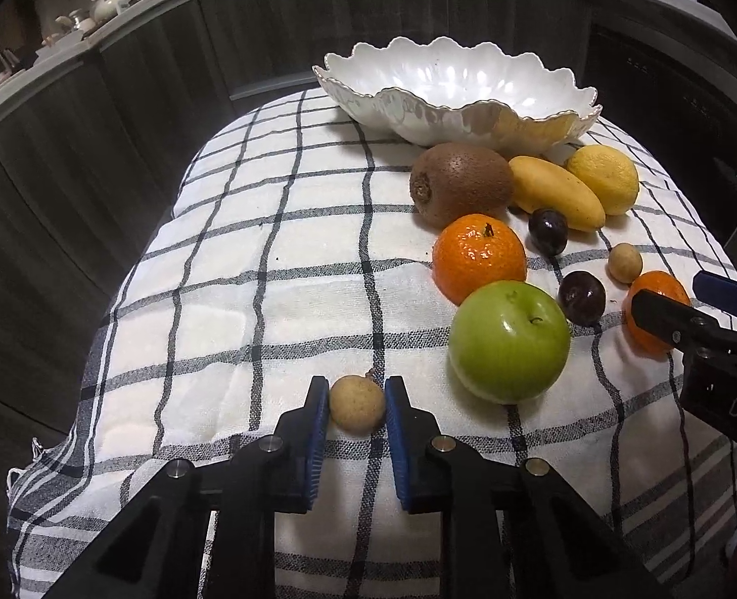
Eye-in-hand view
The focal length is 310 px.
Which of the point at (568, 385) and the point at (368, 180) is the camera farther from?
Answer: the point at (368, 180)
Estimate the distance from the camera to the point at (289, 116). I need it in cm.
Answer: around 32.1 cm
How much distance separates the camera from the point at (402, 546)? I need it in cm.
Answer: around 9.0 cm
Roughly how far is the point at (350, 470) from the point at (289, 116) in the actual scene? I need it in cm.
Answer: around 36.9 cm
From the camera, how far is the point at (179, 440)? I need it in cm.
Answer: around 11.7 cm
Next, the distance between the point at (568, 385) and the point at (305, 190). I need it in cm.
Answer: around 21.2 cm
